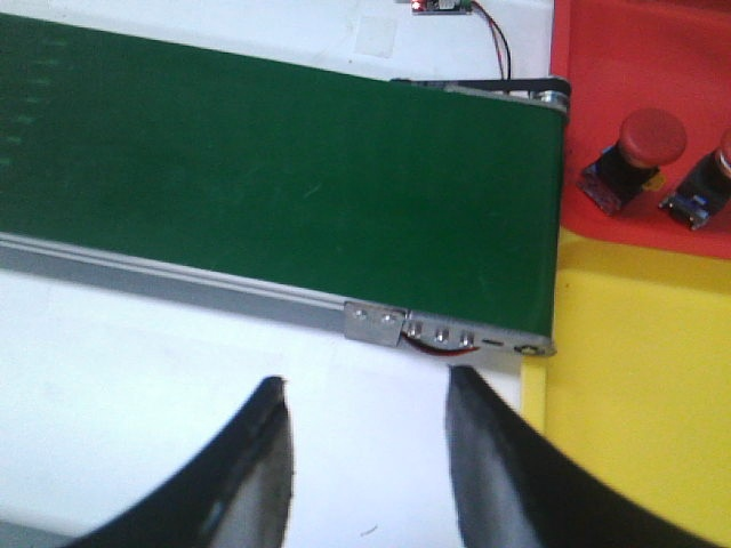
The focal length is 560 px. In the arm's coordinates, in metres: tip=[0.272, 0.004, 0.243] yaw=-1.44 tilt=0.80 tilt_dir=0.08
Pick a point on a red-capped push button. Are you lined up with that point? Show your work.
Red-capped push button: pixel (653, 139)
Spot straight below the gripper: (354, 489)
Error right in the image ≈ 0.174 m
Error up in the image ≈ 0.180 m
Image right, in the arm's axes = (cos(yaw), sin(yaw)) = (cos(-1.44), sin(-1.44)) = (0.130, -0.991)
Image up, in the arm's axes = (-sin(yaw), cos(yaw)) = (0.991, 0.130)
Move = error right * image right + error up * image up = 0.174 * (0.130, -0.991) + 0.180 * (0.991, 0.130) = (0.201, -0.149) m
Goal = tip + move = (0.272, 0.004) + (0.201, -0.149) = (0.473, -0.145) m
Length of the move = sqrt(0.201^2 + (-0.149)^2) = 0.250 m
Lined up (within 0.02 m)? 0.250 >= 0.02, so no
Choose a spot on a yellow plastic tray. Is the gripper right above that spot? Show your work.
Yellow plastic tray: pixel (631, 399)
Spot straight below the gripper: (354, 489)
Error right in the image ≈ 0.171 m
Error up in the image ≈ 0.050 m
Image right, in the arm's axes = (cos(yaw), sin(yaw)) = (cos(-1.44), sin(-1.44)) = (0.130, -0.991)
Image up, in the arm's axes = (-sin(yaw), cos(yaw)) = (0.991, 0.130)
Move = error right * image right + error up * image up = 0.171 * (0.130, -0.991) + 0.050 * (0.991, 0.130) = (0.072, -0.163) m
Goal = tip + move = (0.272, 0.004) + (0.072, -0.163) = (0.344, -0.159) m
Length of the move = sqrt(0.072^2 + (-0.163)^2) = 0.178 m
Lined up (within 0.02 m)? 0.178 >= 0.02, so no
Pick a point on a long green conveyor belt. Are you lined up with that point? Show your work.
Long green conveyor belt: pixel (404, 196)
Spot straight below the gripper: (354, 489)
Error right in the image ≈ 0.029 m
Error up in the image ≈ 0.151 m
Image right, in the arm's axes = (cos(yaw), sin(yaw)) = (cos(-1.44), sin(-1.44)) = (0.130, -0.991)
Image up, in the arm's axes = (-sin(yaw), cos(yaw)) = (0.991, 0.130)
Move = error right * image right + error up * image up = 0.029 * (0.130, -0.991) + 0.151 * (0.991, 0.130) = (0.153, -0.009) m
Goal = tip + move = (0.272, 0.004) + (0.153, -0.009) = (0.425, -0.005) m
Length of the move = sqrt(0.153^2 + (-0.009)^2) = 0.153 m
Lined up (within 0.02 m)? 0.153 >= 0.02, so no
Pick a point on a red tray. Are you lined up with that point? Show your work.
Red tray: pixel (628, 54)
Spot straight below the gripper: (354, 489)
Error right in the image ≈ 0.221 m
Error up in the image ≈ 0.318 m
Image right, in the arm's axes = (cos(yaw), sin(yaw)) = (cos(-1.44), sin(-1.44)) = (0.130, -0.991)
Image up, in the arm's axes = (-sin(yaw), cos(yaw)) = (0.991, 0.130)
Move = error right * image right + error up * image up = 0.221 * (0.130, -0.991) + 0.318 * (0.991, 0.130) = (0.344, -0.178) m
Goal = tip + move = (0.272, 0.004) + (0.344, -0.178) = (0.616, -0.174) m
Length of the move = sqrt(0.344^2 + (-0.178)^2) = 0.387 m
Lined up (within 0.02 m)? 0.387 >= 0.02, so no
